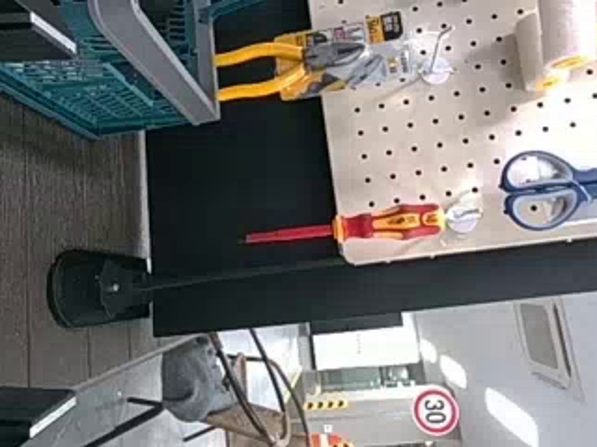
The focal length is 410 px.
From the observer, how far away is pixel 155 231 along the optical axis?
551 mm

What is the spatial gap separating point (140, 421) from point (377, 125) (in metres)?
1.37

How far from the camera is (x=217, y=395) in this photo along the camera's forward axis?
4.200 ft

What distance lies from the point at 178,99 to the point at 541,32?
13.92 inches

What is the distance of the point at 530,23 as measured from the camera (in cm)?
45.1

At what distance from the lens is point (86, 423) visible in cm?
140.4

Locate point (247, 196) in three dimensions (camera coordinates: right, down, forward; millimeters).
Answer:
(-69, -36, 541)

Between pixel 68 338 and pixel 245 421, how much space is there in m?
1.03

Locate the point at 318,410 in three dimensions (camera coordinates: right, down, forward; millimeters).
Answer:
(214, 2114, 4573)

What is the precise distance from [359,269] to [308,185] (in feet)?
0.41

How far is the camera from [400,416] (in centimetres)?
439.9

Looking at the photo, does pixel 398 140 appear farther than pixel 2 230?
Yes

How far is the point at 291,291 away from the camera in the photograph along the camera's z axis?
50.9 cm

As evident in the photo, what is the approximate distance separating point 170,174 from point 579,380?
3.40m

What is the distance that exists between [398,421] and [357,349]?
2.804ft

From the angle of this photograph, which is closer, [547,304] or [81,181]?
[81,181]

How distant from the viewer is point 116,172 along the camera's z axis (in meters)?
0.51

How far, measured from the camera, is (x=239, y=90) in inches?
16.53

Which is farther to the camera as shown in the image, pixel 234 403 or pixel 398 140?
pixel 234 403

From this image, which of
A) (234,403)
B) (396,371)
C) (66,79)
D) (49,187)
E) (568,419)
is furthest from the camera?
(396,371)

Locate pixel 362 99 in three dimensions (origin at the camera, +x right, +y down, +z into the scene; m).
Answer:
(0.077, -0.150, 0.492)

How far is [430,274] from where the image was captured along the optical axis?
19.24 inches

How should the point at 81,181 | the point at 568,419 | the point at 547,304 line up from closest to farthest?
the point at 81,181 → the point at 568,419 → the point at 547,304
